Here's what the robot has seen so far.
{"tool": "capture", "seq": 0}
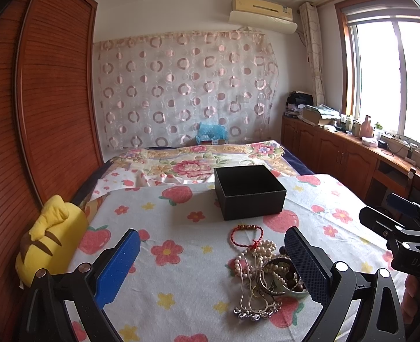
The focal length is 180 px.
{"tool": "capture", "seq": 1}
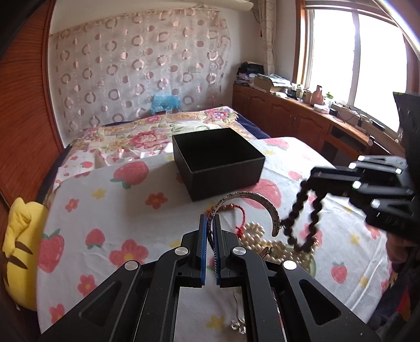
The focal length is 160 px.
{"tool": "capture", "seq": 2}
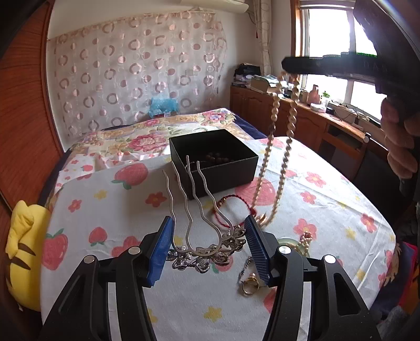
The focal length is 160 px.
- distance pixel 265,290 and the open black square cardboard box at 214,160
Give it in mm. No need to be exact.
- about 243 millimeters
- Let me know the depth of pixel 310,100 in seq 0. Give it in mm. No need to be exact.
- about 1908 millimeters
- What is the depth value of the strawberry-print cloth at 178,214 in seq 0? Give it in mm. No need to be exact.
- about 363 millimeters
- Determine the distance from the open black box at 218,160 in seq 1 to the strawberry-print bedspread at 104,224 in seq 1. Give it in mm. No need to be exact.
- about 238 millimeters
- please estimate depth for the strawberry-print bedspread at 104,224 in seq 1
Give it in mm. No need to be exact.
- about 201 millimeters
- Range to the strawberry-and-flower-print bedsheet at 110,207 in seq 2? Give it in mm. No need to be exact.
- about 238 millimeters
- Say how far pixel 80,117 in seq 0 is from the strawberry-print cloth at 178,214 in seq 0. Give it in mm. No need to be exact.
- about 1075 millimeters
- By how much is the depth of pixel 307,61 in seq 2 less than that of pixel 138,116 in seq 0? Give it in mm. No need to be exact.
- 1912 millimeters
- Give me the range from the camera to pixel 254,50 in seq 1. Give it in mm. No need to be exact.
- about 1745 millimeters
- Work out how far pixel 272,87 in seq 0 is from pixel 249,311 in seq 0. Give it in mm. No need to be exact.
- about 2373 millimeters
